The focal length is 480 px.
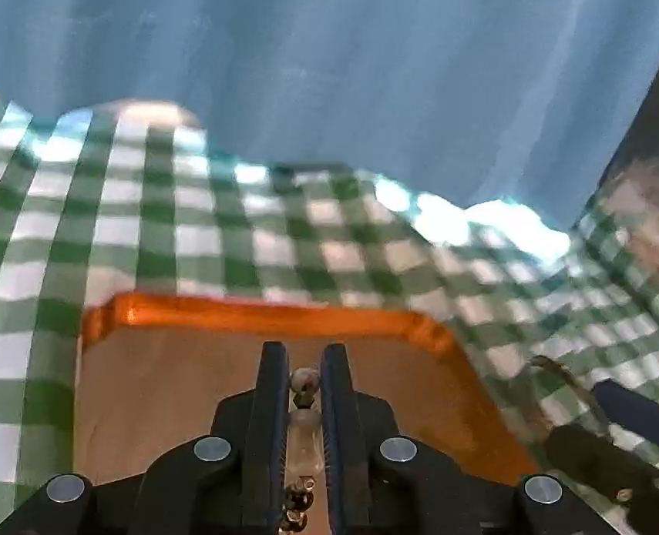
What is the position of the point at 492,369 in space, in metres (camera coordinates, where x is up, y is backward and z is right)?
(-0.079, -0.341, 0.124)

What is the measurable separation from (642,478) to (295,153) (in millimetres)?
376

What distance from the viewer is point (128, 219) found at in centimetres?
32.2

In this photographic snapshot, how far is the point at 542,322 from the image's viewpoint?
421mm

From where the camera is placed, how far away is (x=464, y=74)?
15.77 inches

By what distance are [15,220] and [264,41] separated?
9.42 inches

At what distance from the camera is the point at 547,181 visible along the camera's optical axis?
0.524 metres

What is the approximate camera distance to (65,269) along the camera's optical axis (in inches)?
10.33

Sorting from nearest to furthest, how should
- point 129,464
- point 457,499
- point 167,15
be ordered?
point 457,499 < point 129,464 < point 167,15

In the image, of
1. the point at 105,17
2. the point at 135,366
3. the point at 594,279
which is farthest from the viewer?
the point at 594,279

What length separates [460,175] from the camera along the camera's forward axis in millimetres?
476

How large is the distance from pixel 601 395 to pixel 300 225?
273 mm

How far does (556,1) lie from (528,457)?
1.278ft

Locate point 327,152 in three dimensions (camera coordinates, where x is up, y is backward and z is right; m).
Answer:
(0.107, -0.433, -0.001)

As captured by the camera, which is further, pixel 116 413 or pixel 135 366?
pixel 135 366

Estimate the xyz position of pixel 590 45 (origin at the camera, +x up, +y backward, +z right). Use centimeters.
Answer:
(23.8, -42.6, 29.5)

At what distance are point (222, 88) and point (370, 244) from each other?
193 millimetres

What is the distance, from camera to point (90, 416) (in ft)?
0.675

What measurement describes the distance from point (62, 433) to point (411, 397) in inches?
8.24

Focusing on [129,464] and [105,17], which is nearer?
[129,464]

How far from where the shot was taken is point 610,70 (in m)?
0.436

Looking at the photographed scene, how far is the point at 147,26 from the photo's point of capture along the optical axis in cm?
36.4

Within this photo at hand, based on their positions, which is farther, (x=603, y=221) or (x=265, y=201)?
(x=603, y=221)
